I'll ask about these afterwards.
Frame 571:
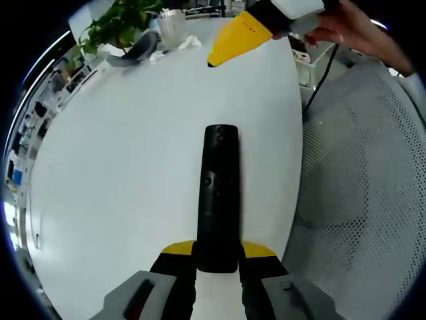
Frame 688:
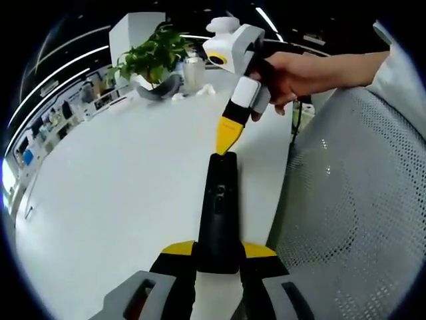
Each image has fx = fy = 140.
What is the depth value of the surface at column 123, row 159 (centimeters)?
22.0 centimeters.
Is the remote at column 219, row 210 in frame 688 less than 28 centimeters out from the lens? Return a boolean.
True
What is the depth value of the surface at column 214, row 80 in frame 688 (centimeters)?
63.4 centimeters.
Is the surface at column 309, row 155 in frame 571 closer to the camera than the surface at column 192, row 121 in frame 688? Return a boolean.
True
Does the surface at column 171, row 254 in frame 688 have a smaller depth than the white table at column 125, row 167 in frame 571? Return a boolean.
True
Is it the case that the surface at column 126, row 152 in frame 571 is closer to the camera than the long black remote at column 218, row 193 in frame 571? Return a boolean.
False
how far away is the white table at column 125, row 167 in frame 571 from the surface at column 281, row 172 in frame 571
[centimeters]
19.2 centimeters.
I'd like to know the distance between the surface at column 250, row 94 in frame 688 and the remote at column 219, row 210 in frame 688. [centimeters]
11.6 centimeters.
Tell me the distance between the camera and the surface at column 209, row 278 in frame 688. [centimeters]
10.0 centimeters.
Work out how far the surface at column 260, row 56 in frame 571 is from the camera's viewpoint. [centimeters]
24.3 centimeters.
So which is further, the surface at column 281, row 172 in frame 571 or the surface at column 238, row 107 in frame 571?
The surface at column 238, row 107 in frame 571.
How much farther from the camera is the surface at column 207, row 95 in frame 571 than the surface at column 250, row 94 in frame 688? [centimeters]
7.0 centimeters.
